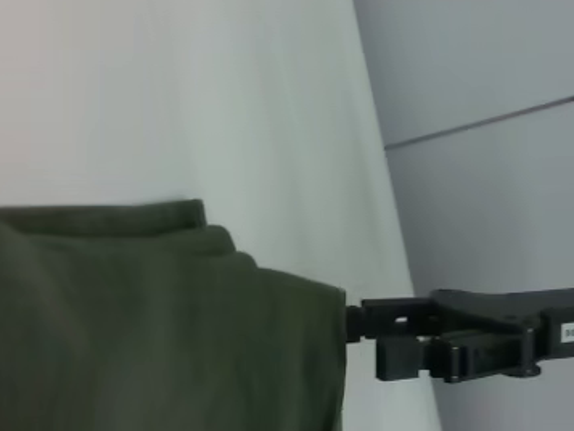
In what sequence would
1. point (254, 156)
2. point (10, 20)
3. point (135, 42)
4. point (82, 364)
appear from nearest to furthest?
point (82, 364) → point (10, 20) → point (135, 42) → point (254, 156)

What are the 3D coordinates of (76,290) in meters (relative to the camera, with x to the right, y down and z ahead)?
(-0.064, 0.023, 0.300)

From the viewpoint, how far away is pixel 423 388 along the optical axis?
2.589 feet

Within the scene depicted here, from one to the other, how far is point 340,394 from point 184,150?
13.8 cm

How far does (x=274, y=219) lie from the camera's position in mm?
563

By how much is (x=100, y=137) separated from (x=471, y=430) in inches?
21.55

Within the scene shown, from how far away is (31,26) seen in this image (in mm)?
376

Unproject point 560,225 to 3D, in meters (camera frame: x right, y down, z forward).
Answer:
(0.230, 0.009, 0.815)

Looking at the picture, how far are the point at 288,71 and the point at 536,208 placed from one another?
285 mm

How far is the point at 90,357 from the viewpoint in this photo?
0.949 ft

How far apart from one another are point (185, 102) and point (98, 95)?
84 millimetres

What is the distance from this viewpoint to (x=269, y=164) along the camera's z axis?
578 millimetres

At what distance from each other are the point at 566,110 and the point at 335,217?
25.9 centimetres

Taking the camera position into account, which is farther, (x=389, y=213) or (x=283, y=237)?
(x=389, y=213)

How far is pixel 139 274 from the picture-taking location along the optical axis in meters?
0.33

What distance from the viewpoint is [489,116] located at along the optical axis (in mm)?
835

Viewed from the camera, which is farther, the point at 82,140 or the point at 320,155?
the point at 320,155

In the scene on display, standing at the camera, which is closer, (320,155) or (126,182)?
(126,182)

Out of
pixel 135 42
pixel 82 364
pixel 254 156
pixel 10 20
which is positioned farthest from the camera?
pixel 254 156

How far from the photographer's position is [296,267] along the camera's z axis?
58.3 cm

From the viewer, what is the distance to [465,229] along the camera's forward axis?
2.771ft

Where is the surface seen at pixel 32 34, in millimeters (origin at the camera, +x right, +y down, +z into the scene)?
(-95, -68, 375)

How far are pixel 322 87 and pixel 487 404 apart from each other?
1.058ft
